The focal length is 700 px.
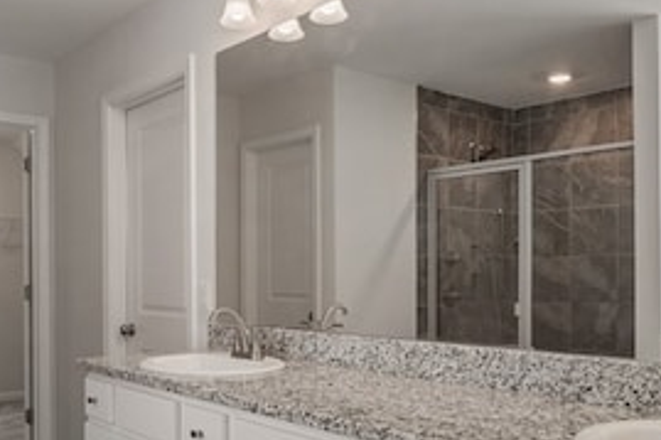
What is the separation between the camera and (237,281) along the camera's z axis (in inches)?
109

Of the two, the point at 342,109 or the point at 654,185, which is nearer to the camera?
the point at 654,185

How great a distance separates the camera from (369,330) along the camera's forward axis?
2311 mm

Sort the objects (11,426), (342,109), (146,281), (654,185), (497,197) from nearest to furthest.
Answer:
(654,185), (497,197), (342,109), (146,281), (11,426)

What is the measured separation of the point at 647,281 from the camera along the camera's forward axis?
1.64 m

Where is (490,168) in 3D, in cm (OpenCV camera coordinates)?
(44, -14, 200)

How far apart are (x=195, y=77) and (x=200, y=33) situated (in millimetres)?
188

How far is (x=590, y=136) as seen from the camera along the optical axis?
178 cm

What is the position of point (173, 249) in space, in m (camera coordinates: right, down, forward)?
(-0.70, 0.14, 3.11)

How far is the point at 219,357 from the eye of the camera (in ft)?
8.43

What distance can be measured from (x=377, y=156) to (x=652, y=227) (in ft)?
2.95

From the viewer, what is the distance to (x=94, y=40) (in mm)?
3793

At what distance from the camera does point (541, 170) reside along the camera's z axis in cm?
188

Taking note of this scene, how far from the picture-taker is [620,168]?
5.63ft

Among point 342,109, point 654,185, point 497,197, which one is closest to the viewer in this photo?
point 654,185

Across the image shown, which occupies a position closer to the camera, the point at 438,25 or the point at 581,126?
the point at 581,126

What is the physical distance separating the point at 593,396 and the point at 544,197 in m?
0.52

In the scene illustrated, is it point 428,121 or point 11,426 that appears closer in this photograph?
point 428,121

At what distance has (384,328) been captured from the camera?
2.26m

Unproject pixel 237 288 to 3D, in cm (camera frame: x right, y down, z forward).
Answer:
(-37, 28, 277)

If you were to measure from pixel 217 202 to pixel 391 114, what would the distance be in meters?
0.91

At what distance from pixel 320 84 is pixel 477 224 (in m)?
0.78

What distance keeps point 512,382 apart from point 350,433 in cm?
60
